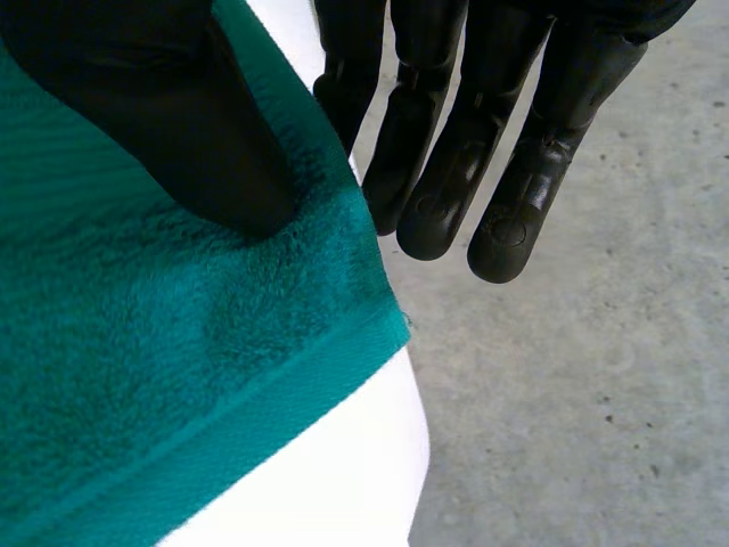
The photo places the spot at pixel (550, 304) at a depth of 50.5 cm.
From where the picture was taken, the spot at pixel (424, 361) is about 56.1 cm away.
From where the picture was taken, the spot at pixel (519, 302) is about 51.4 cm away.
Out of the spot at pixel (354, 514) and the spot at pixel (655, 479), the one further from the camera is the spot at pixel (655, 479).
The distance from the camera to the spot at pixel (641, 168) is 45.6 cm.
